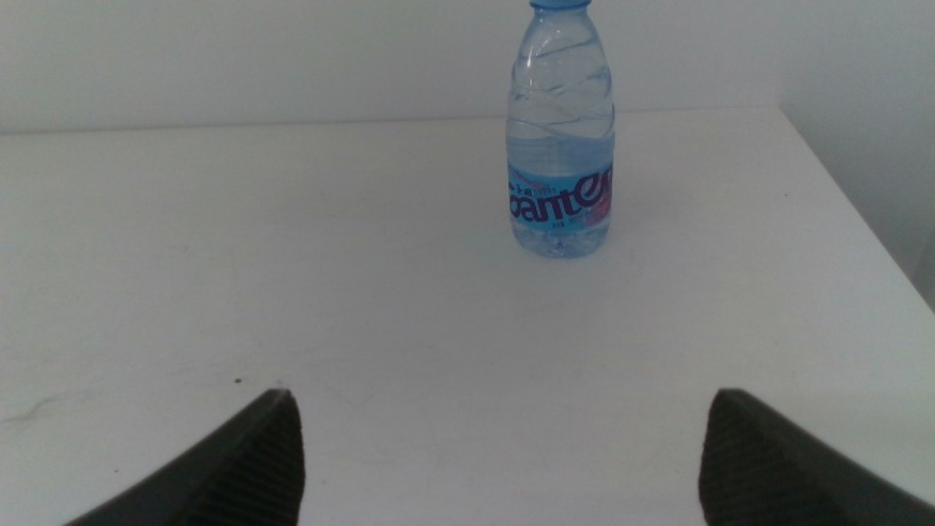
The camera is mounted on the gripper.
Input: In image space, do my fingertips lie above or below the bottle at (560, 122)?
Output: below
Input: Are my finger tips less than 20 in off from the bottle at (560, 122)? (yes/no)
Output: yes
